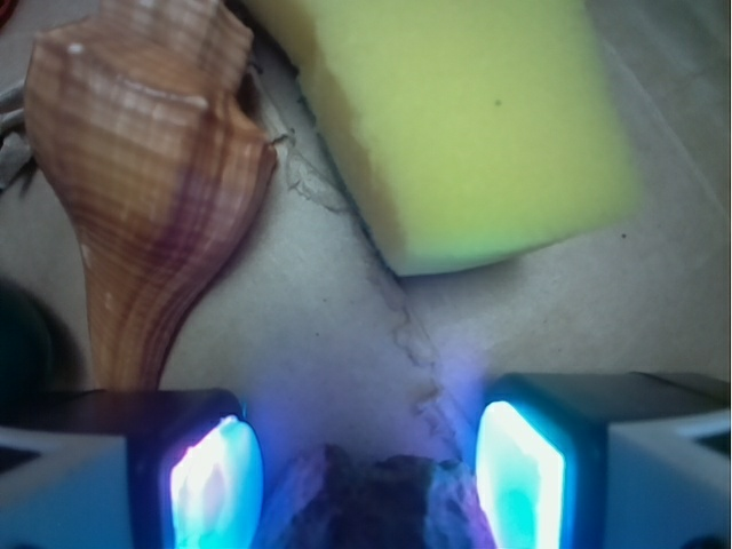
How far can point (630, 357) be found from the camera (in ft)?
0.208

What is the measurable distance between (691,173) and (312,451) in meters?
0.087

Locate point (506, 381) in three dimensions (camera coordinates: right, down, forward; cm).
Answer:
(2.6, 1.7, 6.2)

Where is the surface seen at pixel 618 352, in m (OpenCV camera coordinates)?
(0.048, 0.013, 0.064)

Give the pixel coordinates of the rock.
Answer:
(373, 504)

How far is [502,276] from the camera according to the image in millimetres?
65

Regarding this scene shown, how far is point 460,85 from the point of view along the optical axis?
1.55 inches

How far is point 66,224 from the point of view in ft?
0.224

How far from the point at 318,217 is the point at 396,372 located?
0.098 ft

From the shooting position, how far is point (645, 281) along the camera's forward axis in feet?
0.211

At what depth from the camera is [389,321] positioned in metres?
0.065

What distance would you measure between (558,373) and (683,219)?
1.49 inches

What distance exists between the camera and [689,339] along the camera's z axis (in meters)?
0.063

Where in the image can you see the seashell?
(142, 170)

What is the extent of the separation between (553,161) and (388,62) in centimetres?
2.1

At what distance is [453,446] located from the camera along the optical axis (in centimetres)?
6.4

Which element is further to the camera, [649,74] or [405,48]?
[649,74]

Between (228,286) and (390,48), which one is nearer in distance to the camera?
(390,48)
